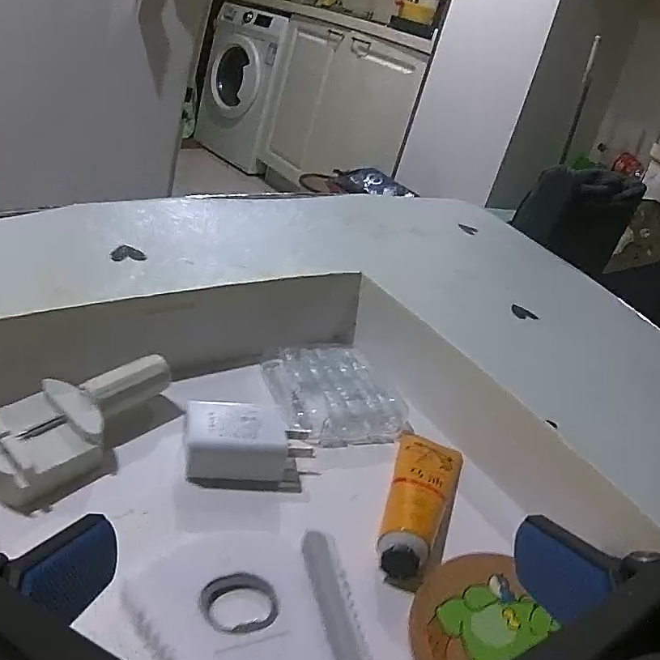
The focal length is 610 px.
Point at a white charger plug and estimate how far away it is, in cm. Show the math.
Position in the image: (233, 440)
Opposite edges: (248, 482), (249, 404)
Apparent size = sqrt((249 - 248)**2 + (482 - 404)**2) = 78 px
True size ~ 3.8 cm
Distance = focal length * true size / apparent size = 610 * 3.8 / 78 = 29.7 cm
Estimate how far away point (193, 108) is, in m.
3.005
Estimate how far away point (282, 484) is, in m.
0.292
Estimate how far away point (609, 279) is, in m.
1.684
